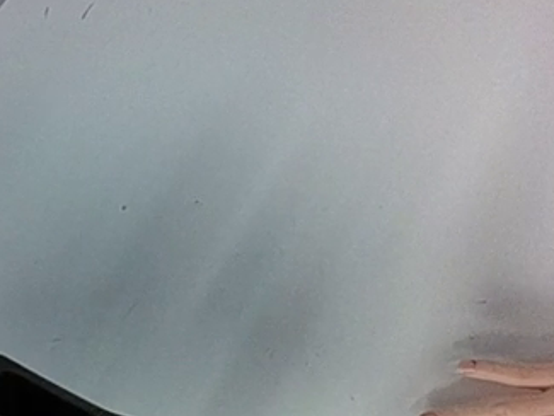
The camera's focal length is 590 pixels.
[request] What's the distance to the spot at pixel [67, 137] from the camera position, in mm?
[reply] Depth: 511 mm.
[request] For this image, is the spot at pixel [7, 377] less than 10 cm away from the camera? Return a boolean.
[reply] False
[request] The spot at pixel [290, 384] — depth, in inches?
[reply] That's 14.4 in.
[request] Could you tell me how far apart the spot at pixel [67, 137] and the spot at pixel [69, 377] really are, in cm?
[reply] About 22.4 cm.
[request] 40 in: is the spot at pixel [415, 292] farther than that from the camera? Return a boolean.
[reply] False
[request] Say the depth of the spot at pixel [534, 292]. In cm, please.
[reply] Depth: 35.6 cm.
